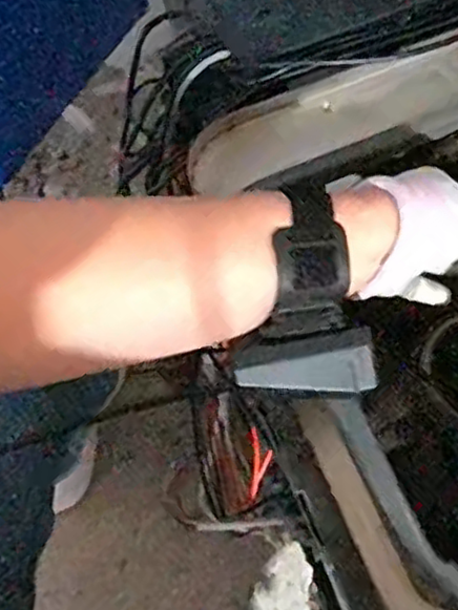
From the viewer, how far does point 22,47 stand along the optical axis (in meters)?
1.082

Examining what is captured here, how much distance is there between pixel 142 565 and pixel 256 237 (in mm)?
734

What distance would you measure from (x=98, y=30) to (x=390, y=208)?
90.7 cm

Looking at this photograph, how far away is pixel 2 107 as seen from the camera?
1151mm

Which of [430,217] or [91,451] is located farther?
[91,451]

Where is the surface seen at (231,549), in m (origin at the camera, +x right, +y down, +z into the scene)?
(0.010, 0.310, 0.944)

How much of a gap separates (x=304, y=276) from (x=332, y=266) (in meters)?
0.015

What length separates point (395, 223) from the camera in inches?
13.44

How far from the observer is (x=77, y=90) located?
1.190 metres

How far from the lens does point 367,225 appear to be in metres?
0.337

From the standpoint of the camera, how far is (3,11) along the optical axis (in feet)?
3.350

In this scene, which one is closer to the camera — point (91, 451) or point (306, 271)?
point (306, 271)

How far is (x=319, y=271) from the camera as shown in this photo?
0.328 metres

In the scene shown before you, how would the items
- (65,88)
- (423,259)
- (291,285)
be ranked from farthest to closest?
(65,88), (423,259), (291,285)

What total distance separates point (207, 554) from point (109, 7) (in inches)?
31.77

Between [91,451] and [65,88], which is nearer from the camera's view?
[91,451]

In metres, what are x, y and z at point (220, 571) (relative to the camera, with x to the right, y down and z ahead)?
(-0.005, 0.334, 0.938)

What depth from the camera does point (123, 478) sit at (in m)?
0.975

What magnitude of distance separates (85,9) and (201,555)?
2.611ft

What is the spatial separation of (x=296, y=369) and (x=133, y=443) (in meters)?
0.670

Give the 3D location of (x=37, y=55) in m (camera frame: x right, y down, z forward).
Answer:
(-0.289, -0.386, 1.106)

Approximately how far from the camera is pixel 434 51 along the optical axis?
0.460 metres

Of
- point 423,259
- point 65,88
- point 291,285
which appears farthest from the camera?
point 65,88
